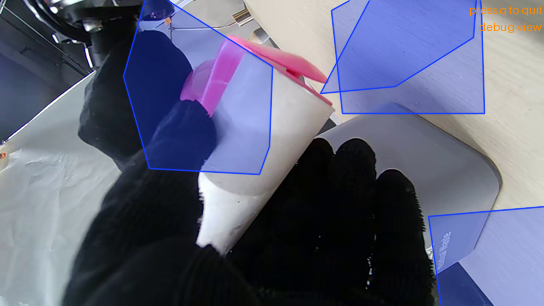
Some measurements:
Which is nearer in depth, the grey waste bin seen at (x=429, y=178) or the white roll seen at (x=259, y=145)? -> The white roll.
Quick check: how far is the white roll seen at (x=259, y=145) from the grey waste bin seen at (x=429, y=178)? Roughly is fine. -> Approx. 0.18 meters.
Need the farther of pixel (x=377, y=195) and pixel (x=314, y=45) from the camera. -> Pixel (x=314, y=45).
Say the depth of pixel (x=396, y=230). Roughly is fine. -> Approx. 0.10 meters.
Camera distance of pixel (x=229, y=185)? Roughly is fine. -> Approx. 0.10 meters.
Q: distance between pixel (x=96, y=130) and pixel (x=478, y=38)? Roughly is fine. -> Approx. 0.24 meters.
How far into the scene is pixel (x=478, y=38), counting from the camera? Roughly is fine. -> Approx. 0.14 meters.
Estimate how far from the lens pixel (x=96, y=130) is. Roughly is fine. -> Approx. 0.14 meters.
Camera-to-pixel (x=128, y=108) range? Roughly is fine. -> Approx. 0.14 meters.
